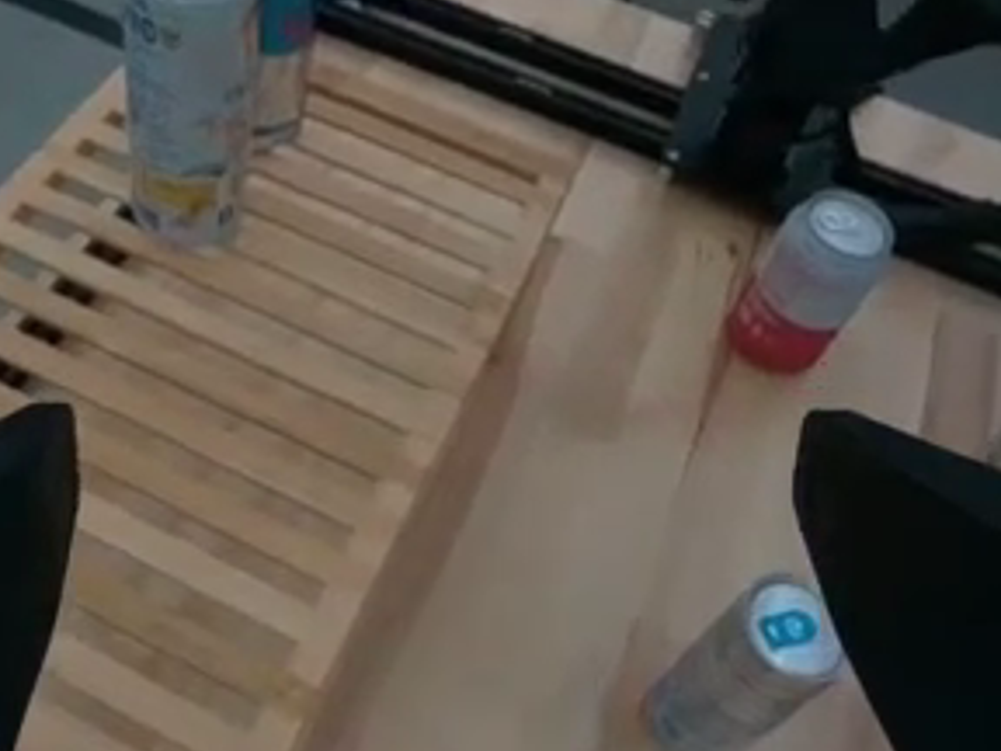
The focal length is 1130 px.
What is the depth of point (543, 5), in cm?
98.5
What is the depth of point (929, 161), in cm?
91.4
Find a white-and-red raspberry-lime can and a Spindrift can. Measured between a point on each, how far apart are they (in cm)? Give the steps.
White-and-red raspberry-lime can: pixel (828, 248), depth ≈ 67.7 cm
Spindrift can: pixel (759, 662), depth ≈ 49.7 cm
Offset in the image plane ≈ 21.6 cm
Depth offset = 67.7 - 49.7 = 18.0 cm
Distance = sqrt(offset in the image plane^2 + depth offset^2) = sqrt(21.6^2 + 18.0^2) = 28.1 cm
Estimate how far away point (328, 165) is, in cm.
60.1
